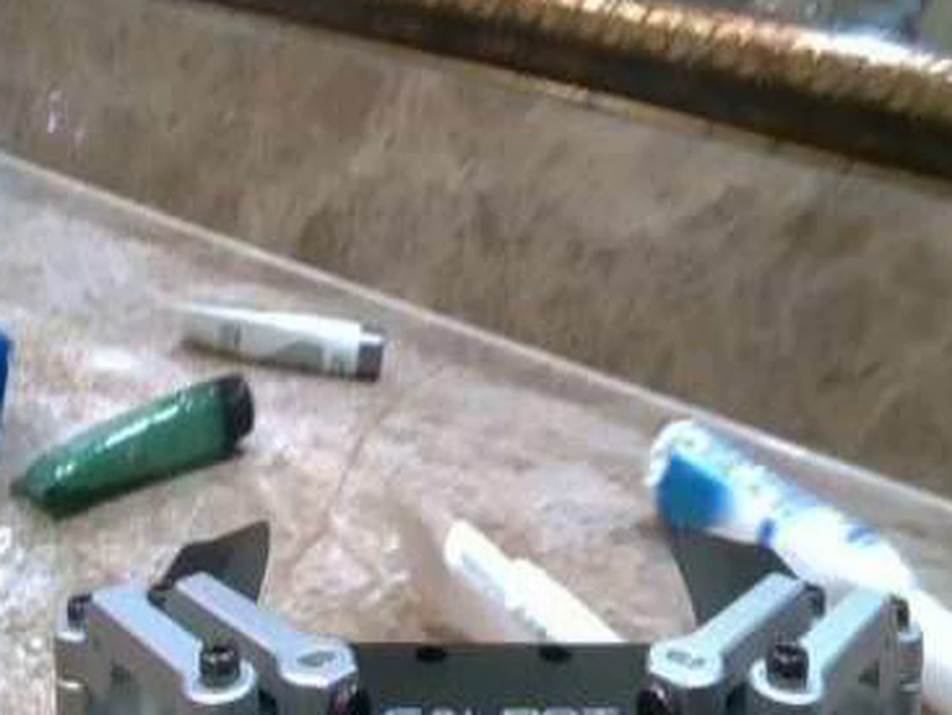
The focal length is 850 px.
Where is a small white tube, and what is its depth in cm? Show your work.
Position in the image: (308, 341)
Edges: (186, 325), (384, 353)
Size in pixels = sqrt((384 - 186)^2 + (353 - 325)^2) = 200 px
True size: about 11.4 cm
Depth = focal length * true size / size in pixels = 850 * 11.4 / 200 = 48.5 cm
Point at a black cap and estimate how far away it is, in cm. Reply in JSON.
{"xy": [232, 388], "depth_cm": 38.7}
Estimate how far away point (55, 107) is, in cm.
69.2
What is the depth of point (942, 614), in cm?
32.6
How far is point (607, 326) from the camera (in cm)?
52.5
